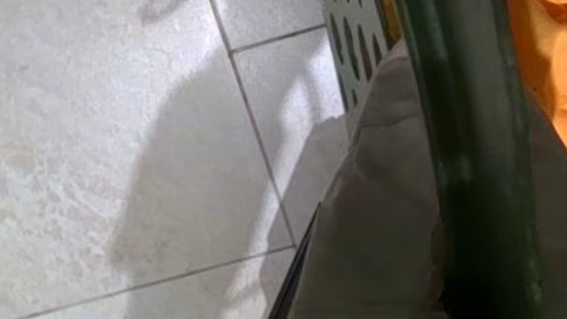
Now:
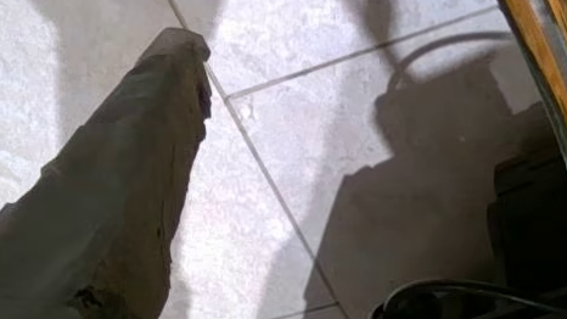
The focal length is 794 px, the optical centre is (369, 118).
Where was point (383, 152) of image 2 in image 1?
[352, 111]
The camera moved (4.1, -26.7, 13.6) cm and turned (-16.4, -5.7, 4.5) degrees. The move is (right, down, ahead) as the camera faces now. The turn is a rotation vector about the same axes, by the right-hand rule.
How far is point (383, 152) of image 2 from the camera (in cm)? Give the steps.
In image 1: (352, 111)
Lens distortion: small
Corrected for the turn = (352, 111) rotated by (16.4, 5.7, -4.5) degrees = (423, -125)
Shift in y = -125 − 152 = -277 px
Pixels from centre = -125 − 118 = -243 px
Depth = (focal length × move down − pixels from centre × move ahead) / shift = (794 × (-26.7) − (-243) × 13.6) / (-277) = (-21199.8 − (-3304.8)) / (-277) = -17895 / (-277) = 64.6 cm
